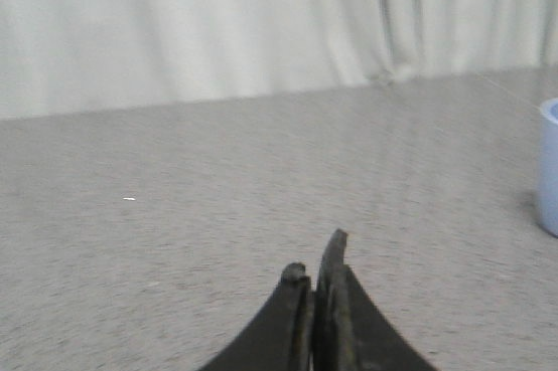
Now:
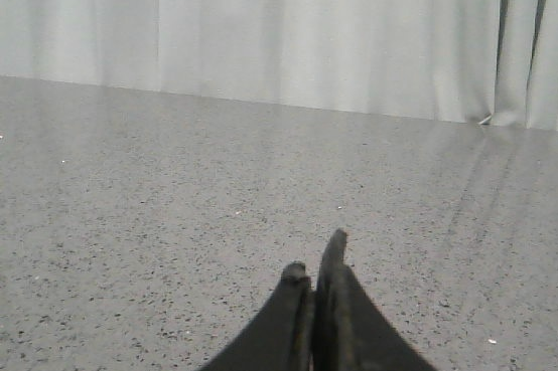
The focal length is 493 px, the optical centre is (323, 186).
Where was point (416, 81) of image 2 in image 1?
[311, 52]
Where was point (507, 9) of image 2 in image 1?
out of view
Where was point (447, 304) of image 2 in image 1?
hidden
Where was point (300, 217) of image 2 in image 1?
[212, 268]
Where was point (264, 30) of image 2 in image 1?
[139, 30]
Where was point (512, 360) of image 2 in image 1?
out of view
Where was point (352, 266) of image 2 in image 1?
hidden
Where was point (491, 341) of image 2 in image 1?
out of view
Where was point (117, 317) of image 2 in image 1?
out of view
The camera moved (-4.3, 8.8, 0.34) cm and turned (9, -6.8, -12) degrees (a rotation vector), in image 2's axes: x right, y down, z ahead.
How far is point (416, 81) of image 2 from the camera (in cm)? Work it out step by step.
In image 1: (311, 52)
Lens distortion: small
Without the rotation = (311, 52) rotated by (-9, 6.8, 12) degrees = (388, 138)
Shift in y = 138 − 81 = 57 px
Pixels from centre = 138 − 186 = -48 px
Depth = (focal length × move down − pixels from centre × move ahead) / shift = (493 × 8.8 − (-48) × 0.34) / 57 = (4338.4 − (-16.32)) / 57 = 4354.72 / 57 = 76.4 cm
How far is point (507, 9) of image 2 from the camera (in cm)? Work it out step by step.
In image 1: out of view, so can't triangulate
Estimated depth ≈ 73.4 cm
